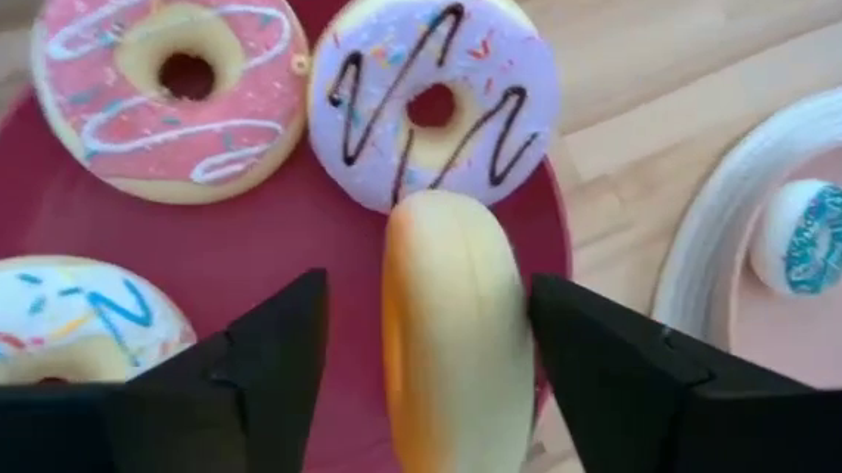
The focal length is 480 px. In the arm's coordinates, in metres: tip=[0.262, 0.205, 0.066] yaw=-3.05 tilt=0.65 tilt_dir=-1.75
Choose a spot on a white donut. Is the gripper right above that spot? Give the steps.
White donut: pixel (802, 239)
Spot straight below the gripper: (433, 296)
Offset right in the image ≈ 0.162 m
Offset up in the image ≈ 0.029 m
Image right, in the arm's axes = (cos(yaw), sin(yaw)) = (cos(-3.05), sin(-3.05)) = (-0.996, -0.091)
Image up, in the arm's axes = (-sin(yaw), cos(yaw)) = (0.091, -0.996)
Move = offset right · image right + offset up · image up = 0.162 · (-0.996, -0.091) + 0.029 · (0.091, -0.996) = (-0.159, -0.044) m
Goal = tip + move = (0.262, 0.205) + (-0.159, -0.044) = (0.103, 0.161) m
Length of the move = √((-0.159)² + (-0.044)²) = 0.165 m
Lined up (within 0.02 m)? 0.165 ≥ 0.02, so no
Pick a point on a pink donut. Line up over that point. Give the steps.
Pink donut: pixel (151, 2)
Spot straight below the gripper: (433, 296)
Offset right in the image ≈ -0.075 m
Offset up in the image ≈ 0.081 m
Image right, in the arm's axes = (cos(yaw), sin(yaw)) = (cos(-3.05), sin(-3.05)) = (-0.996, -0.091)
Image up, in the arm's axes = (-sin(yaw), cos(yaw)) = (0.091, -0.996)
Move = offset right · image right + offset up · image up = -0.075 · (-0.996, -0.091) + 0.081 · (0.091, -0.996) = (0.082, -0.074) m
Goal = tip + move = (0.262, 0.205) + (0.082, -0.074) = (0.344, 0.131) m
Length of the move = √(0.082² + (-0.074)²) = 0.110 m
Lined up already (within 0.02 m)? 0.110 ≥ 0.02, so no
